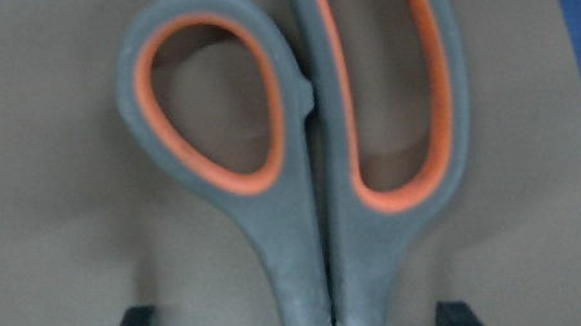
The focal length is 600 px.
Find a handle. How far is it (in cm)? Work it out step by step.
Location: (374, 223)
Opposite edges: (327, 138), (468, 119)
Size in the image = sqrt((468 - 327)^2 + (138 - 119)^2) = 142 px
True size ≈ 3.4 cm
Distance = focal length * true size / size in the image = 600 * 3.4 / 142 = 14.4 cm
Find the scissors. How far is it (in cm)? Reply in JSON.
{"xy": [331, 322], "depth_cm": 14.4}
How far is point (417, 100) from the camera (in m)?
0.146
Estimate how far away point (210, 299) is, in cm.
15.1
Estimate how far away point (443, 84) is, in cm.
14.1
